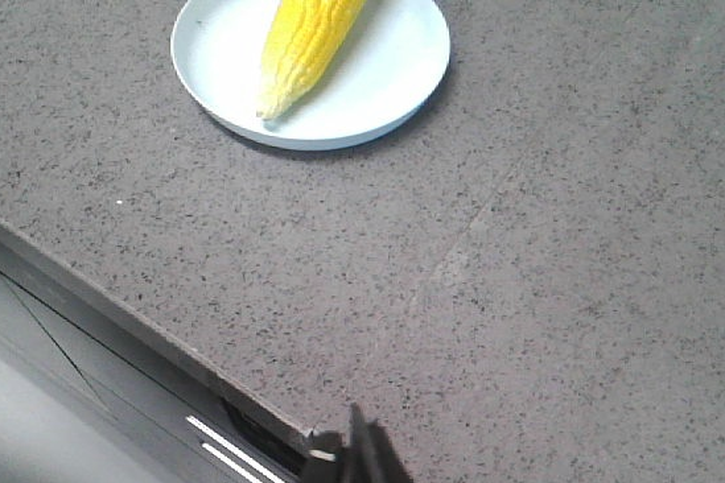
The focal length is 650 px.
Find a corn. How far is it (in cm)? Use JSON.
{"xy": [309, 29], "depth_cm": 40.4}
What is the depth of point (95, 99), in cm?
42.8
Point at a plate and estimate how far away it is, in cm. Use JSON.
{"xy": [391, 60], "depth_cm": 44.9}
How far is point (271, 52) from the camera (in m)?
0.41
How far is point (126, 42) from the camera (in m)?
0.46
